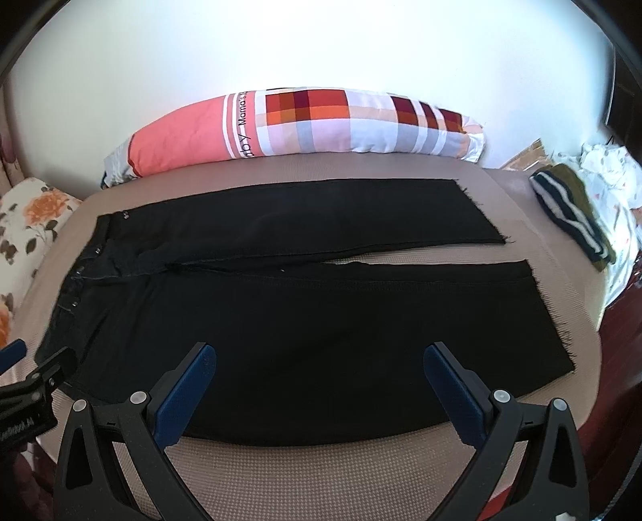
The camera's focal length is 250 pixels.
<question>which is nearer, pixel (416, 231) or pixel (399, 380)
A. pixel (416, 231)
B. pixel (399, 380)</question>
<answer>B</answer>
<question>Is pixel (307, 381) out past 100 millimetres from the camera?
A. Yes
B. No</question>
<answer>A</answer>
<question>Tell me if pixel (429, 152) is farther away than pixel (138, 211).
A. No
B. Yes</question>
<answer>B</answer>
